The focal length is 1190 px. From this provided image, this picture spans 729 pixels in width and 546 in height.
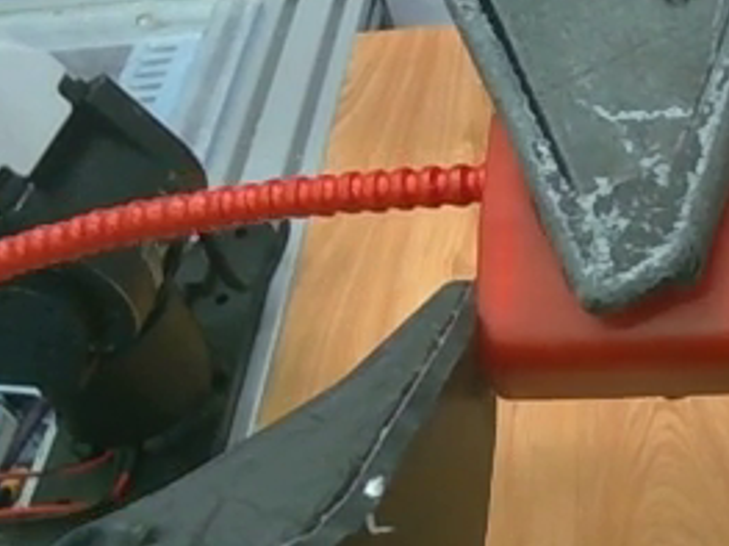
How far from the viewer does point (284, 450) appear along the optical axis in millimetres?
98

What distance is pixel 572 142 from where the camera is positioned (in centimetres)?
12.6

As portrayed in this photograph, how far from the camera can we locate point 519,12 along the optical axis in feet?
0.439

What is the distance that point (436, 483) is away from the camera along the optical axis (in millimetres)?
113

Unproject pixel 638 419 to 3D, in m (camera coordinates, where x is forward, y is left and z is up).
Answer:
(0.469, -0.109, -0.059)

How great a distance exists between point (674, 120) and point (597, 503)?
0.350 metres

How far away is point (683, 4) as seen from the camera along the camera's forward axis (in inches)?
4.93

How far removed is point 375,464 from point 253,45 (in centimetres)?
62.3

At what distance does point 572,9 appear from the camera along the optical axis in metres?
0.131

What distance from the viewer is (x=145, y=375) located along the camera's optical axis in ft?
1.589

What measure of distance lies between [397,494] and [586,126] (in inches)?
1.88

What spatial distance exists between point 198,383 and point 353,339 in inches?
2.69

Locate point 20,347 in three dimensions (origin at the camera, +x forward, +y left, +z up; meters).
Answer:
(0.450, 0.113, -0.024)

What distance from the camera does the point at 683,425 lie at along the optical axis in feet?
1.516

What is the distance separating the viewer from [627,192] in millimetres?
122

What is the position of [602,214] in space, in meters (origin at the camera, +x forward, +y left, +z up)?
(0.122, -0.025, 0.006)

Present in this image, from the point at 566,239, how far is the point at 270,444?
39 mm
